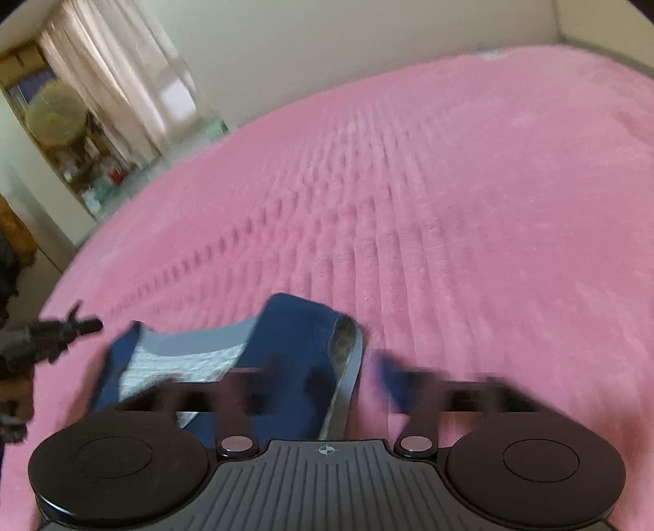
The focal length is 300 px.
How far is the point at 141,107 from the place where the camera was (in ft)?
5.242

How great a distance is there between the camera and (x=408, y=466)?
5.1 cm

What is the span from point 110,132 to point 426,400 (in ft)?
7.999

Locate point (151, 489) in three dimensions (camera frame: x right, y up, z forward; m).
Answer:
(-0.031, -0.037, 0.039)

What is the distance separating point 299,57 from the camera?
765 mm

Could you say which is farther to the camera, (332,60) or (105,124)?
(105,124)

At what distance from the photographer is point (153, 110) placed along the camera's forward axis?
1.626 meters

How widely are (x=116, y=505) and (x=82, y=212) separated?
236.0cm

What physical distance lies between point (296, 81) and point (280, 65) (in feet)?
0.259

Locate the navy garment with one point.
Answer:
(294, 339)

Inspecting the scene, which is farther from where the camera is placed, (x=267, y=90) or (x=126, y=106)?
(x=126, y=106)

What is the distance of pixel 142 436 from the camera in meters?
0.053

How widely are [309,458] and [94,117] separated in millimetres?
2458

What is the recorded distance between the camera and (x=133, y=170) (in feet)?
6.025

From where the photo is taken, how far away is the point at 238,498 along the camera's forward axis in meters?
0.042

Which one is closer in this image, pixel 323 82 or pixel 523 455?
pixel 523 455

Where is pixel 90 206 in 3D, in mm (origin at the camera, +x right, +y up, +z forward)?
(-1676, 562, 1692)

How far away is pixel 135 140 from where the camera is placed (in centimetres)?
170.2
